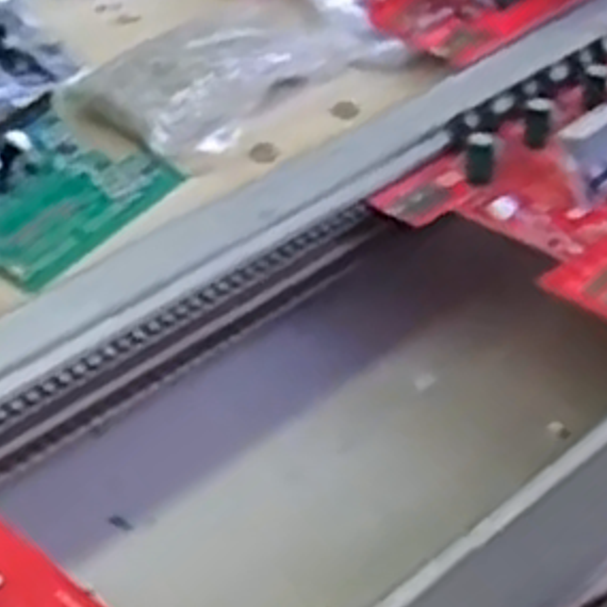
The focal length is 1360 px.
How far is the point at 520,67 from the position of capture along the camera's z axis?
0.914m

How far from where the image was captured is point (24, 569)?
1.756ft

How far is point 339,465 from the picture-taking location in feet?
2.475

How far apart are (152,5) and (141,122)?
201 mm

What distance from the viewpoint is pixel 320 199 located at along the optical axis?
2.480 feet

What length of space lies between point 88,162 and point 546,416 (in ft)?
0.995

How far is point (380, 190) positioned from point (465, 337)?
101 millimetres

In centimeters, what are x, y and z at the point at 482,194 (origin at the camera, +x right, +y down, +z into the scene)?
(9.9, -6.0, 78.0)

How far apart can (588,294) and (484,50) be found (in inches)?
10.64

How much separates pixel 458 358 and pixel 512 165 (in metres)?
0.115

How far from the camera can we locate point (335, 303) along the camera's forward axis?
0.797 meters

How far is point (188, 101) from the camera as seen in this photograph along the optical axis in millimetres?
803

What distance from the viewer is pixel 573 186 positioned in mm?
766

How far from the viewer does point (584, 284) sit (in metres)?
0.707

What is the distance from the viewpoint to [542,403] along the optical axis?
0.800 m

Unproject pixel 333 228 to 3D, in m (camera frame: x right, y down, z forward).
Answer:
(0.016, -0.041, 0.766)

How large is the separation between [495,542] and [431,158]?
319 mm

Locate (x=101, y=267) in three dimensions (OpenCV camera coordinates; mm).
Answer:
(-102, -18, 680)
